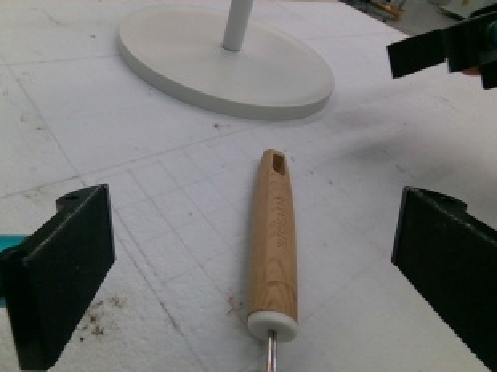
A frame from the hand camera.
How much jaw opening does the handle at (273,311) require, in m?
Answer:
Approximately 0.021 metres.
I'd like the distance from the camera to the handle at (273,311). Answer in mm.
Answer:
Its depth is about 136 millimetres.
